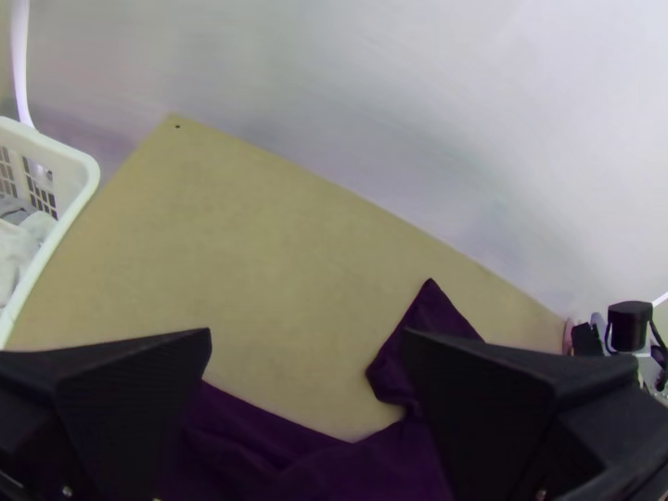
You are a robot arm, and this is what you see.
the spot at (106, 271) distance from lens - 0.250 m.
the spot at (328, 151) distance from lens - 0.522 m.
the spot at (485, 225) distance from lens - 0.603 m.
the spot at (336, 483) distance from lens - 0.245 m.
